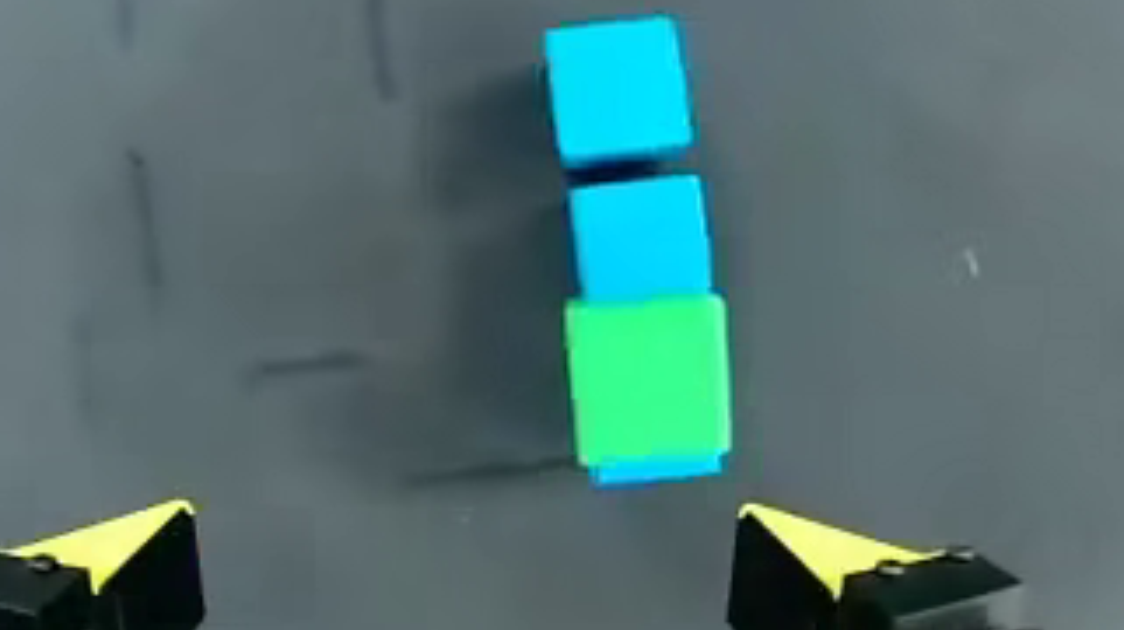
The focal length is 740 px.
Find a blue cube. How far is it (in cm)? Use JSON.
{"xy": [618, 71], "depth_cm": 16.2}
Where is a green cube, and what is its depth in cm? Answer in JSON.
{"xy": [649, 362], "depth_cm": 13.4}
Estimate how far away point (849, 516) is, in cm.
18.1
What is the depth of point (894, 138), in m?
0.179
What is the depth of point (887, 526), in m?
0.180
